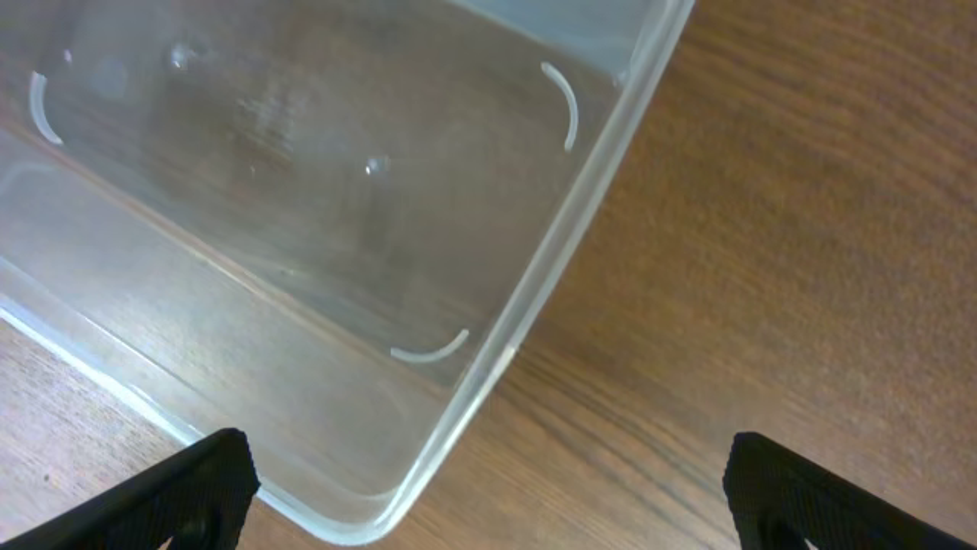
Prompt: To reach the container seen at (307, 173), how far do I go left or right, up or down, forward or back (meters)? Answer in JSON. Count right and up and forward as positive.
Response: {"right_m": -0.087, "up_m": 0.016, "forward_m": 0.166}

